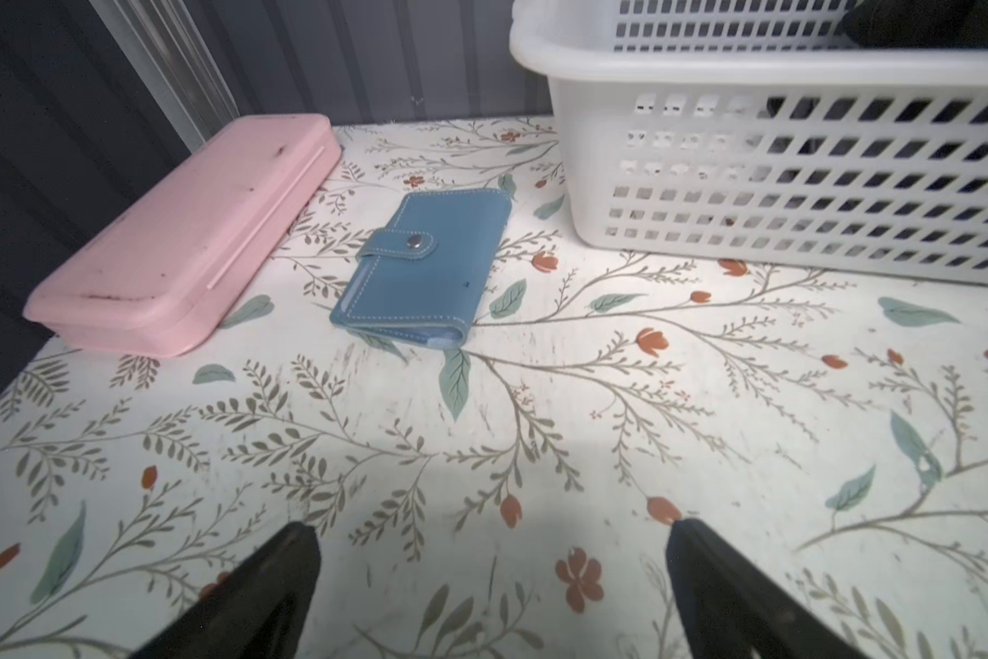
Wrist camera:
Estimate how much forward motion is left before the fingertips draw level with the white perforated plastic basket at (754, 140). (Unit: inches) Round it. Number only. 4
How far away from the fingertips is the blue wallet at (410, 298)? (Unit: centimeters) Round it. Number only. 12
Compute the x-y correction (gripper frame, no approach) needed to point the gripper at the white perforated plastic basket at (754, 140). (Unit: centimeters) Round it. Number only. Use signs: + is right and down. (11, -8)
